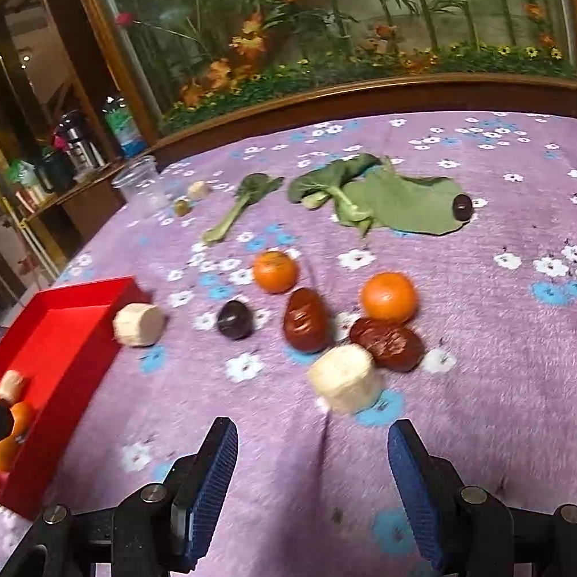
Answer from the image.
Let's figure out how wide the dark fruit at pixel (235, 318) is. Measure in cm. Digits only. 2.6
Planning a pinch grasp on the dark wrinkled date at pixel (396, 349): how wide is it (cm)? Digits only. 2.3
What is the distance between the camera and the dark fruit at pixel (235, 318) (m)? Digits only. 0.232
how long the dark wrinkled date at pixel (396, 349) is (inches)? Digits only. 1.7
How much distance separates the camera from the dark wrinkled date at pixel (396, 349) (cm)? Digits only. 18.0
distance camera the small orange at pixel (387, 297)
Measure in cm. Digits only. 19.9
